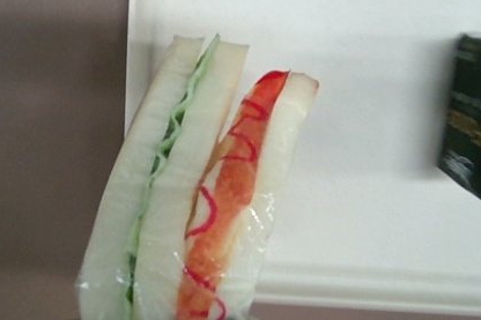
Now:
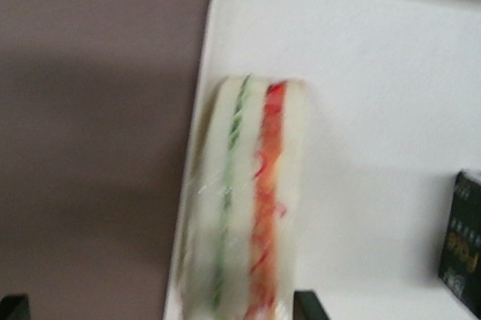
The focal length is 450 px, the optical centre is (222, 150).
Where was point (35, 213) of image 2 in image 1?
out of view
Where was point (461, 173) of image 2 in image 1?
[465, 35]
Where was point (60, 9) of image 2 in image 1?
out of view
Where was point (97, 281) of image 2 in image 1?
[41, 204]
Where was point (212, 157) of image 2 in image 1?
moved
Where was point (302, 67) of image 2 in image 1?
out of view
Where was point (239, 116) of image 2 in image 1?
moved
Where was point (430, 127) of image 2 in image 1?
out of view
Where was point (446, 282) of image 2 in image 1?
[447, 169]
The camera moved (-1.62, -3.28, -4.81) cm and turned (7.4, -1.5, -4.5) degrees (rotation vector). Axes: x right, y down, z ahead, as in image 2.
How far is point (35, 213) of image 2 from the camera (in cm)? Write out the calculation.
Match in image 1: out of view, so can't triangulate
Depth ≈ 29.4 cm
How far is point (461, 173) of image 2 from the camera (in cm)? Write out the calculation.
Match in image 1: (465, 35)
Lens distortion: small
With the camera's turn undone = (465, 35) rotated by (-7.4, 1.5, 4.5) degrees = (481, 114)
Parallax in y = 114 − 173 = -59 px
Pixels from centre = 114 − 150 = -36 px
Depth = (focal length × move down − pixels from centre × move ahead) / parallax = (450 × (-3.28) − (-36) × (-4.81)) / (-59) = (-1476 − 173.16) / (-59) = -1649.16 / (-59) = 28.0 cm
